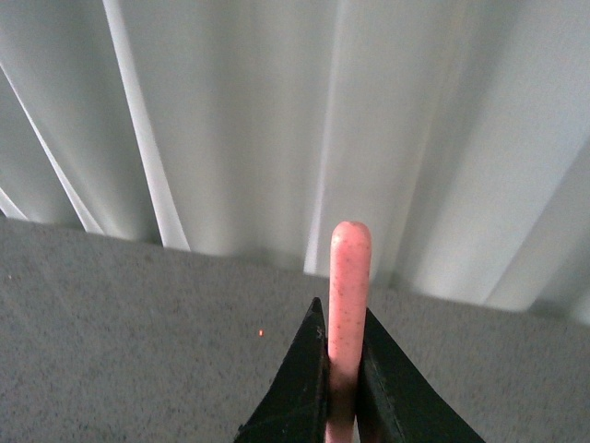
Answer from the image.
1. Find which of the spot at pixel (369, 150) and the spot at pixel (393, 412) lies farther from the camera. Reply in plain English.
Of the spot at pixel (369, 150) and the spot at pixel (393, 412), the one with the larger depth is the spot at pixel (369, 150).
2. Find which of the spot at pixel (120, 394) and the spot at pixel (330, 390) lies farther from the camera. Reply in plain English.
Of the spot at pixel (120, 394) and the spot at pixel (330, 390), the one with the larger depth is the spot at pixel (120, 394).
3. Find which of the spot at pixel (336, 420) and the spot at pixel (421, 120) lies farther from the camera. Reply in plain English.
Of the spot at pixel (336, 420) and the spot at pixel (421, 120), the one with the larger depth is the spot at pixel (421, 120).
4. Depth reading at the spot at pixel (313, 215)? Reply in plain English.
In camera coordinates, the spot at pixel (313, 215) has a depth of 402 mm.
